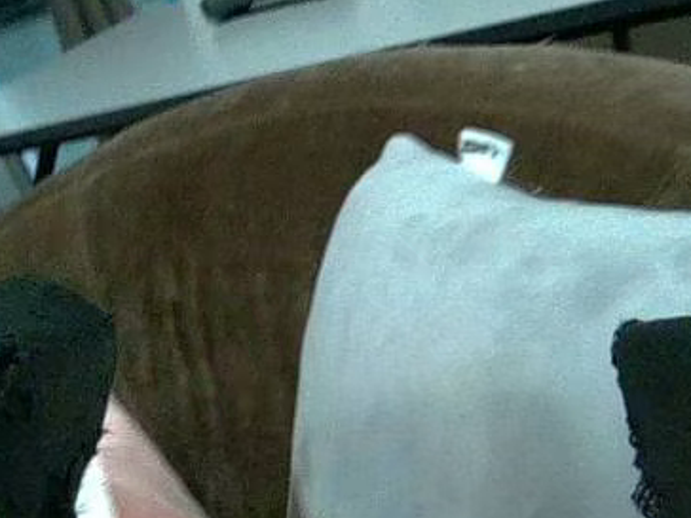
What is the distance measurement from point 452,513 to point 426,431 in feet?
0.077

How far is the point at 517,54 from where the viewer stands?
20.23 inches

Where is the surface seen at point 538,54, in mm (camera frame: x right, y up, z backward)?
(125, 133, -507)

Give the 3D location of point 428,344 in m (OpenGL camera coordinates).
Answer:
(0.025, -0.026, -0.236)

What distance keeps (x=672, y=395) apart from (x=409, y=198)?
0.225 meters

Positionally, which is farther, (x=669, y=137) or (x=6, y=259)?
(x=6, y=259)

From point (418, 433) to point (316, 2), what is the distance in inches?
31.25

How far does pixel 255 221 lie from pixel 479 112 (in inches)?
6.88

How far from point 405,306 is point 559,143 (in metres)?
0.219

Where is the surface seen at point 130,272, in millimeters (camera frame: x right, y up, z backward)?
(-170, -11, -601)

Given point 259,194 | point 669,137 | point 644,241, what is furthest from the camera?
point 259,194

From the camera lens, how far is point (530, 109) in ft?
1.518

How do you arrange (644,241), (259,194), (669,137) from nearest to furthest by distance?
(644,241)
(669,137)
(259,194)

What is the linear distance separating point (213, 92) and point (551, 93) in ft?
1.138

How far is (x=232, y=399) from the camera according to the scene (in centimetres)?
56.7

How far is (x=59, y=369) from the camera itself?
0.265 ft

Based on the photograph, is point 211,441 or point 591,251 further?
point 211,441

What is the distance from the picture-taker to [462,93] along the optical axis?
1.635ft

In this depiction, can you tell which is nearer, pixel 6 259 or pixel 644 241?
pixel 644 241

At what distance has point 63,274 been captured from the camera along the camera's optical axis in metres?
0.625

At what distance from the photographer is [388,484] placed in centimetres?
23.3

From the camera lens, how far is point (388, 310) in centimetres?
26.2

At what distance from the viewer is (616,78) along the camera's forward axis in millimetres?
461
